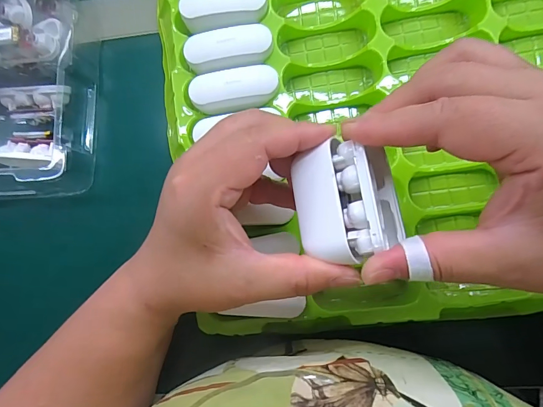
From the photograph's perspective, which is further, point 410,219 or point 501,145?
point 410,219

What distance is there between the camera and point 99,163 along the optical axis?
30.3cm

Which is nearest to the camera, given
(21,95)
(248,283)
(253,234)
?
(248,283)

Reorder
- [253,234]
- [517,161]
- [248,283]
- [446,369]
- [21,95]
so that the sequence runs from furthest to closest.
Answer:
1. [21,95]
2. [253,234]
3. [446,369]
4. [248,283]
5. [517,161]

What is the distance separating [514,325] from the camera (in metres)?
0.298

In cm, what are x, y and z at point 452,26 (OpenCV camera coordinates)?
(13.9, -13.7, 30.3)

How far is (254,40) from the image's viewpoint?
27.2cm

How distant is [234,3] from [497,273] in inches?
9.38

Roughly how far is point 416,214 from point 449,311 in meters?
0.068

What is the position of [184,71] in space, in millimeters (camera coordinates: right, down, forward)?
(-68, -103, 285)

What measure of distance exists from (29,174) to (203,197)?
17.6 cm

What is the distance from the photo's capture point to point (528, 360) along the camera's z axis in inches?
11.51

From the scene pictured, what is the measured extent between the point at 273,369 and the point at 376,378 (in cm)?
5.5

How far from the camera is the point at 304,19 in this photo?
1.015 ft

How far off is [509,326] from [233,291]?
0.232 metres

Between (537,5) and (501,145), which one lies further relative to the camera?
(537,5)

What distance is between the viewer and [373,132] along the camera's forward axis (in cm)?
17.6

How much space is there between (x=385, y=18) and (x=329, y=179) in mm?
177

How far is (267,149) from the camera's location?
18.5 centimetres

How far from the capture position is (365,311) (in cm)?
26.7

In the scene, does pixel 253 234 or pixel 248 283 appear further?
pixel 253 234

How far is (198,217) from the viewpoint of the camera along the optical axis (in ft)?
0.587

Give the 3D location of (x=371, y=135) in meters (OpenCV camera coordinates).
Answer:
(0.046, -0.032, 0.177)
